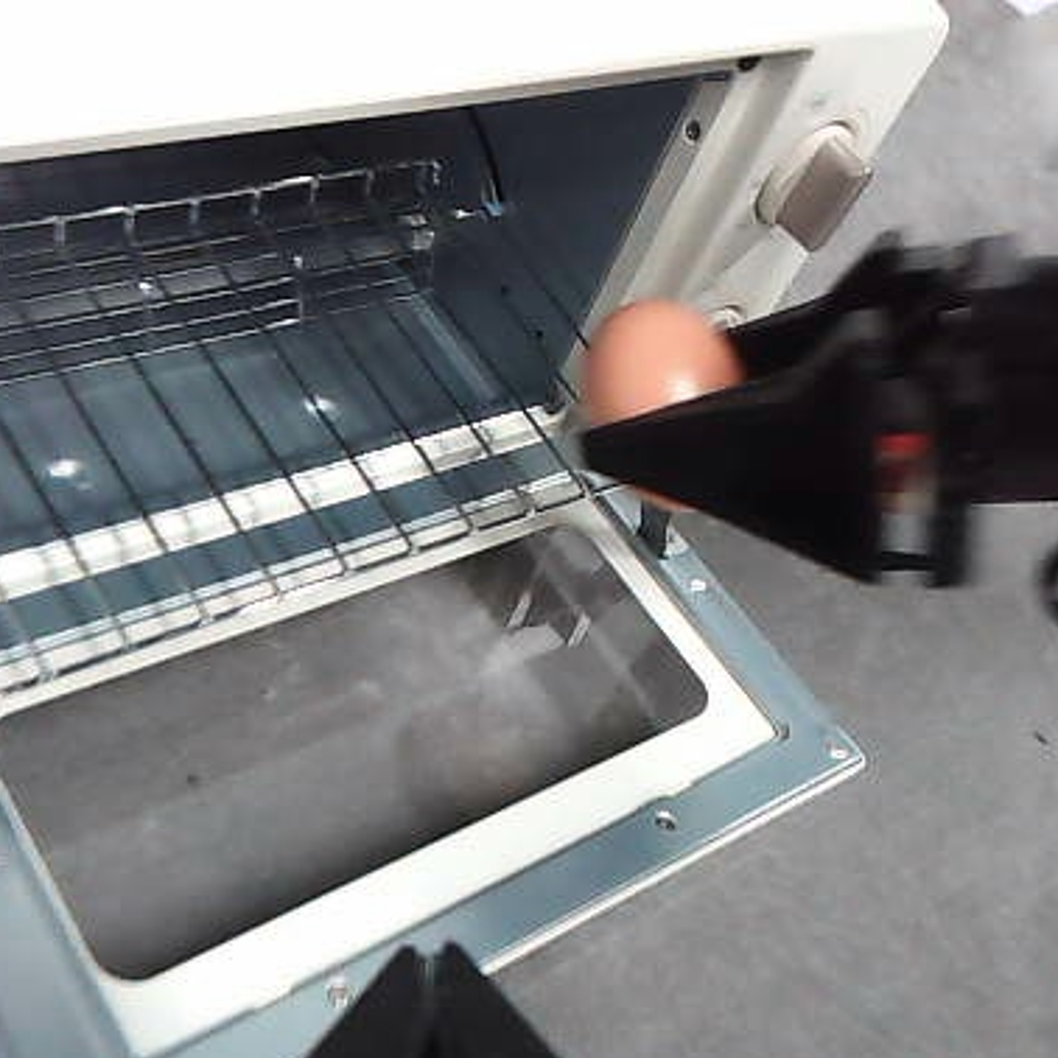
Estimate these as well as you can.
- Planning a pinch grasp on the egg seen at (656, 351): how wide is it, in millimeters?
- 39 mm wide.
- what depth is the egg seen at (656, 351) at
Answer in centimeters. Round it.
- About 34 cm from the camera.
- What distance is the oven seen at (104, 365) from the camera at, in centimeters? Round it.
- I'd say 47 cm.
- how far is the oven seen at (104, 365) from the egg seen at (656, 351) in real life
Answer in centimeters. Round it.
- Approximately 22 cm.
